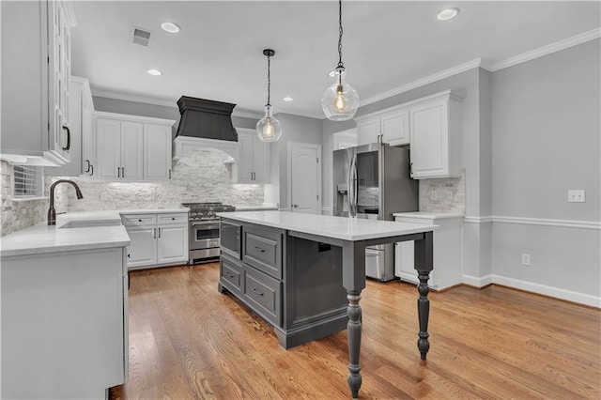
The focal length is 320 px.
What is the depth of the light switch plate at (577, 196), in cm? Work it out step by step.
Edges: (567, 196), (585, 196)
Physical size ≈ 19.2 cm
Size in the image = 585 − 567 = 18 px
Depth = focal length × physical size ÷ size in the image = 320 × 19.2 ÷ 18 = 341.3 cm
